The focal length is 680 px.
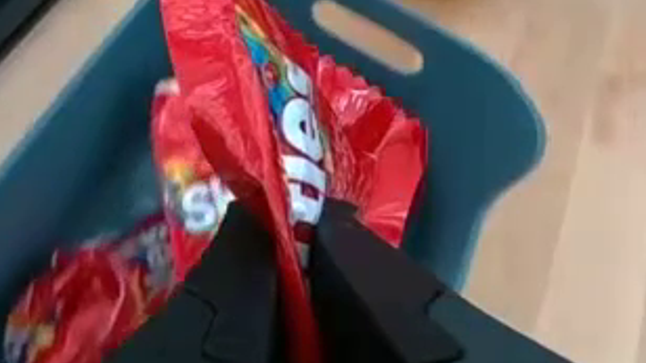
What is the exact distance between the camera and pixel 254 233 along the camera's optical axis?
3.56 inches

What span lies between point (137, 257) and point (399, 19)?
0.418 feet

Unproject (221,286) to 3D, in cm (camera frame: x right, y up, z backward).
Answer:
(-1.1, -1.1, -7.4)

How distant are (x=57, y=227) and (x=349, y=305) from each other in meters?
0.167

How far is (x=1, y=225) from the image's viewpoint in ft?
0.591

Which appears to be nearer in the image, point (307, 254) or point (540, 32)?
point (307, 254)

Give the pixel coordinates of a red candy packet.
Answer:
(267, 124)

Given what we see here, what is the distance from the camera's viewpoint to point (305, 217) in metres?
0.100

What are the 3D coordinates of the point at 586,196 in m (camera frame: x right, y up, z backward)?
(0.123, -0.006, -0.342)

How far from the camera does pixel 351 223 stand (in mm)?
96

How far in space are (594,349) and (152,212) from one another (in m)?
0.194

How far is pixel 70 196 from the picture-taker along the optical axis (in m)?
0.220

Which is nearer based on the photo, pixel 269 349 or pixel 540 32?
pixel 269 349

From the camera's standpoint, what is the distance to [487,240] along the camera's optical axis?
313mm

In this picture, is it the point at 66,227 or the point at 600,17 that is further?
the point at 600,17

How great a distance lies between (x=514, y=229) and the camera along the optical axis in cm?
32.0

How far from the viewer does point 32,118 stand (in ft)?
0.860

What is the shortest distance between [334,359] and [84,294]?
0.517ft
